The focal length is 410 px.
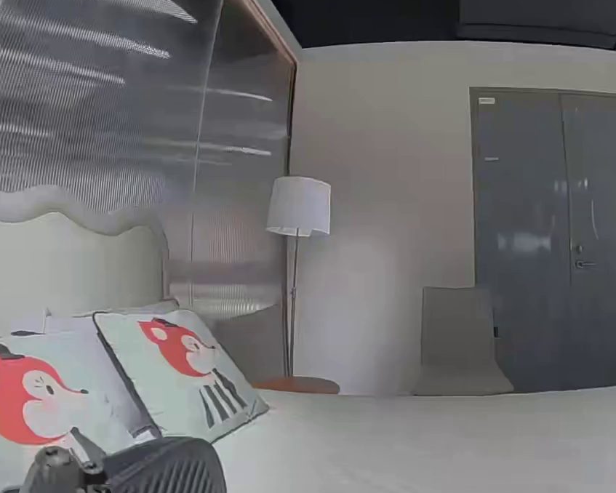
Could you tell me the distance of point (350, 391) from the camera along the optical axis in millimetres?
2841

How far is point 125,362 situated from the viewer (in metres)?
0.953

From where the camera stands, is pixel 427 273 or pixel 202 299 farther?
pixel 427 273

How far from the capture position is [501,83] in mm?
2728

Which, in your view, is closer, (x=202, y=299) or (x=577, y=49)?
(x=202, y=299)

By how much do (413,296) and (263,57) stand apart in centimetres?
197.2

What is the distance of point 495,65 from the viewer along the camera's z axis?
9.021 ft

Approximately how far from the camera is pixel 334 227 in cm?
300.2

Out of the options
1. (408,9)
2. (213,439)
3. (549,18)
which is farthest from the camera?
(408,9)

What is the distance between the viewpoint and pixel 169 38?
1.721 metres

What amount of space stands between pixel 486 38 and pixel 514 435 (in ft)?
9.778

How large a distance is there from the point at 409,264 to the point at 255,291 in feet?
3.519

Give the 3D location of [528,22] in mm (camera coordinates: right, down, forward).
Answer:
(1516, -1711, 2469)

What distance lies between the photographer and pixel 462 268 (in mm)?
2723

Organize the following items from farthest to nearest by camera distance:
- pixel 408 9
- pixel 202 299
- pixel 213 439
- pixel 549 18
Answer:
pixel 408 9 > pixel 549 18 > pixel 202 299 > pixel 213 439

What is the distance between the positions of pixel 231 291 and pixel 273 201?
548mm

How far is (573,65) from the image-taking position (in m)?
2.558

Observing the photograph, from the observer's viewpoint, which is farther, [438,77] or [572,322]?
[438,77]

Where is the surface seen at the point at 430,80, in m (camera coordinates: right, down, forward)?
(0.876, -1.282, 2.896)

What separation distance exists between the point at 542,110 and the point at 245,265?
7.807ft

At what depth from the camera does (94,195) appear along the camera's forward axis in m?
1.349

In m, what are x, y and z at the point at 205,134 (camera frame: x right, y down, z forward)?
(-0.551, -0.561, 2.094)

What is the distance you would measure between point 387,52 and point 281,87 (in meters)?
0.877
